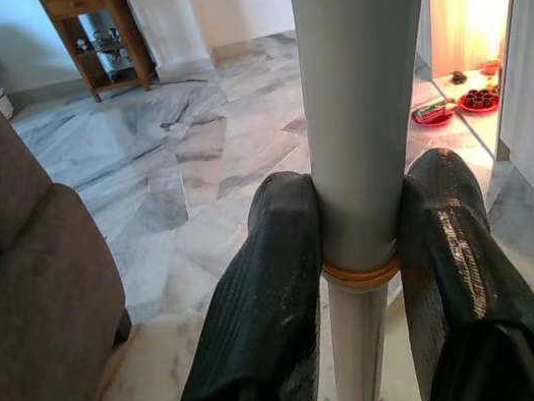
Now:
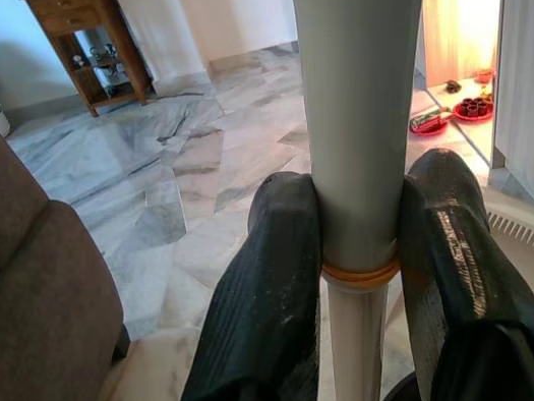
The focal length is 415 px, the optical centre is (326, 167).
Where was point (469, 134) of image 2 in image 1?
[474, 126]
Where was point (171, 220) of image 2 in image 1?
[173, 206]
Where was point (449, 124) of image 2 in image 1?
[454, 116]
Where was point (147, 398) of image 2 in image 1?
[149, 381]
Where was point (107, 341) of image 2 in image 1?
[109, 324]
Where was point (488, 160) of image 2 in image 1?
[493, 152]
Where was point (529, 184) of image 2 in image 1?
[533, 177]
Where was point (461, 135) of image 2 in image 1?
[466, 127]
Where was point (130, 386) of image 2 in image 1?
[132, 369]
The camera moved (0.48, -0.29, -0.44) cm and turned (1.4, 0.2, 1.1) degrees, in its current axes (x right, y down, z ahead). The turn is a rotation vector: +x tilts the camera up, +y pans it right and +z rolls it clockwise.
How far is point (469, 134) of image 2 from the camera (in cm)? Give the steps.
In image 1: (474, 126)
Lens distortion: small
Corrected for the turn = (474, 126) rotated by (-1.4, -0.2, -1.1) degrees = (471, 133)
Shift in x = 471 - 469 = 2 px, too small to triangulate
Depth by eye ~ 144.9 cm
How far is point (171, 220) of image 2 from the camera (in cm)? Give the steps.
In image 1: (173, 206)
Lens distortion: small
Corrected for the turn = (173, 206) rotated by (-1.4, -0.2, -1.1) degrees = (172, 219)
Shift in x = 172 - 171 = 1 px, too small to triangulate
Depth by eye ~ 137.9 cm
